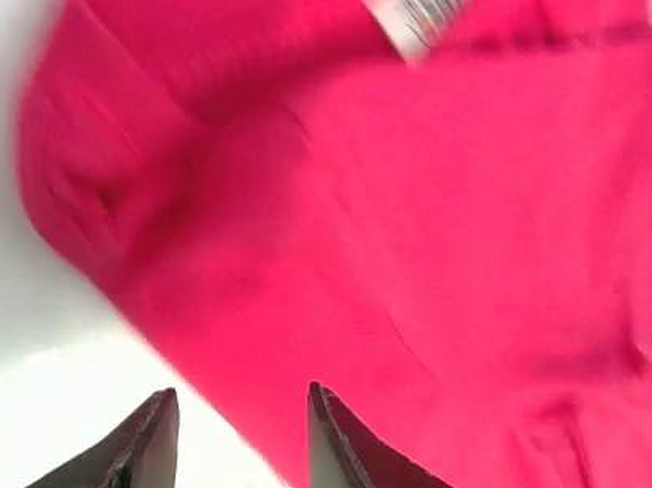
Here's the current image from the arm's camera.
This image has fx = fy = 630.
Question: So, are my fingers currently right of the white label? Answer yes or no.
Answer: No

Question: On which side of the red cloth located at column 432, row 239 do the gripper's jaws appear in the photo, left or right?
Answer: Left

